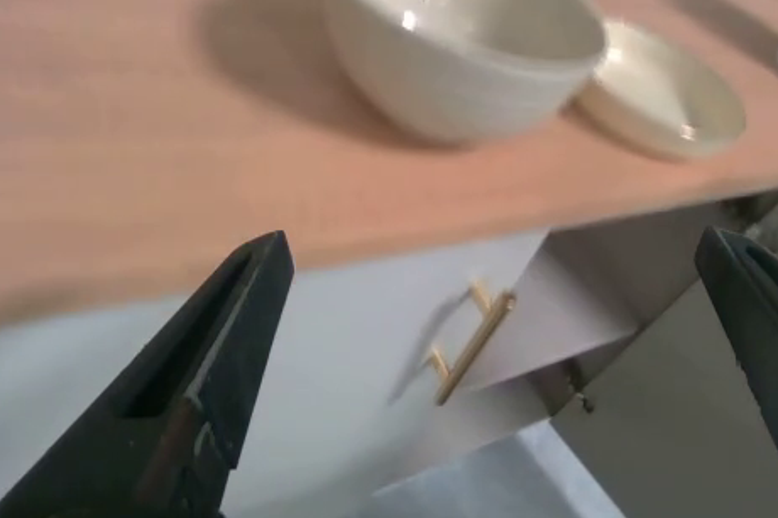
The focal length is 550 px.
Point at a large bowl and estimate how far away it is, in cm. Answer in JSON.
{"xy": [455, 77], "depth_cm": 23.6}
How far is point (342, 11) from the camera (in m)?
0.241
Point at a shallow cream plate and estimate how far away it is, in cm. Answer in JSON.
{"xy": [640, 80], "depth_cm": 42.5}
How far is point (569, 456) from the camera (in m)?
1.083
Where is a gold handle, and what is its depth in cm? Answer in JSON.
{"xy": [498, 307], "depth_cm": 36.7}
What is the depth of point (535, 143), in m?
0.306
